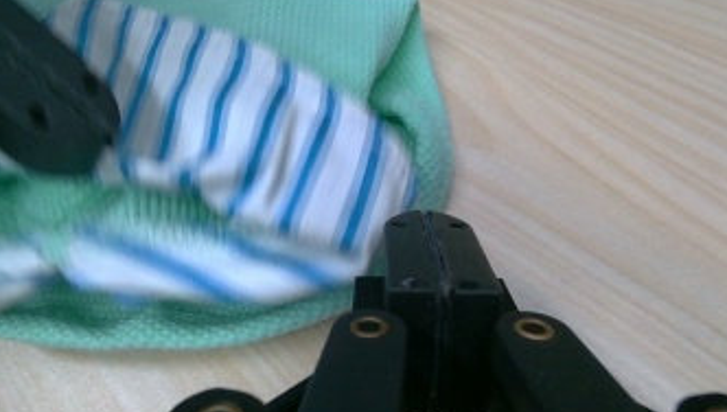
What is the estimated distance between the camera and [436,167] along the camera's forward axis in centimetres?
14.9

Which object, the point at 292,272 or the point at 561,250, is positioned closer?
the point at 292,272

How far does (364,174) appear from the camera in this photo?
0.112 m

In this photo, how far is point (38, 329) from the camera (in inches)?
5.22

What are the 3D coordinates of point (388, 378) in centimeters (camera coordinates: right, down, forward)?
(0.3, 2.1, 5.7)

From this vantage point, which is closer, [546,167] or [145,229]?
[145,229]

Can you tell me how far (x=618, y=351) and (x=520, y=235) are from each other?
0.133 feet

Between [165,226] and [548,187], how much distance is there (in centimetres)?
11.4

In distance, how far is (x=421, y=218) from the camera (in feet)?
0.317

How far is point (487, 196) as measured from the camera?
0.149 m

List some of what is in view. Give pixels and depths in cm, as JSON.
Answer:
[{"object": "green cloth", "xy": [395, 51], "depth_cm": 16.9}, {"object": "striped cloth", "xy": [241, 139], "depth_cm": 13.0}]

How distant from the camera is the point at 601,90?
165 millimetres

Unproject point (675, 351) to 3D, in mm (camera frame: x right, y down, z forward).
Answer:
(82, 38, 122)

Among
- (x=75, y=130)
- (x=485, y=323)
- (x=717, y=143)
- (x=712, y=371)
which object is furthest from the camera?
(x=717, y=143)

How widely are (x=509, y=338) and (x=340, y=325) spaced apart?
0.93 inches

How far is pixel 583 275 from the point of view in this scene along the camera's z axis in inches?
5.29

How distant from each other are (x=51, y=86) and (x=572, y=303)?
137 mm

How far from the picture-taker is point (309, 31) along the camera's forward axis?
16.5cm
